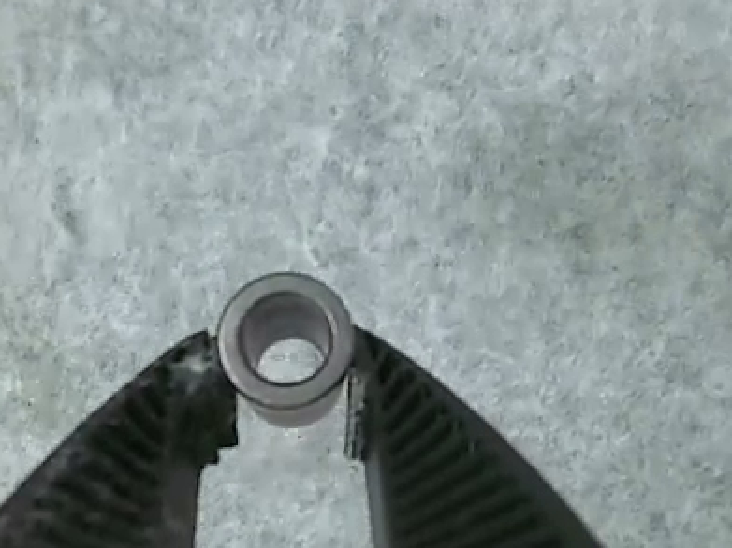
1. distance from camera to the surface at 613,53?
The estimated depth of the surface at 613,53 from the camera is 21.8 centimetres.
2. the camera and the surface at 646,517 less than 60 centimetres apart? Answer yes or no.
yes
3. the depth at the surface at 410,249?
The surface at 410,249 appears at a camera distance of 21.9 centimetres.
4. Find the distance between the surface at 476,219 and the camera.
Along the camera's viewing axis, the surface at 476,219 is 22.0 centimetres out.
5. distance from camera to the surface at 717,191?
Relative to the camera, the surface at 717,191 sits at a depth of 22.8 centimetres.
6. Please give distance of the surface at 180,25 from the surface at 646,517.
In the real scene, the surface at 180,25 and the surface at 646,517 are separated by 18.1 centimetres, point to point.
